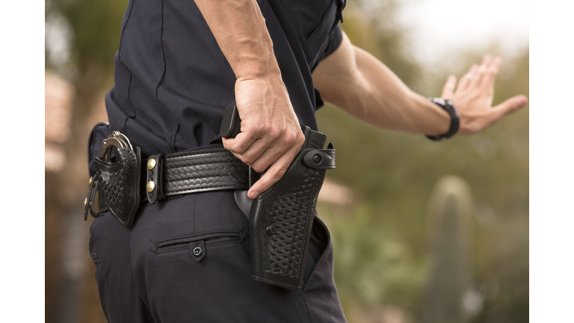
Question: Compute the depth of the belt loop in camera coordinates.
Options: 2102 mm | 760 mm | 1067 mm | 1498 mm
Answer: 1067 mm

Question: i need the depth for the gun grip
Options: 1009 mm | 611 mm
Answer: 1009 mm

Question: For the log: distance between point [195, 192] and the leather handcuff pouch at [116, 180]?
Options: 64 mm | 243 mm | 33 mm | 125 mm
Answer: 125 mm

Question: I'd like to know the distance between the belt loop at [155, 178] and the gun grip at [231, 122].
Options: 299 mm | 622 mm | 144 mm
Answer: 144 mm

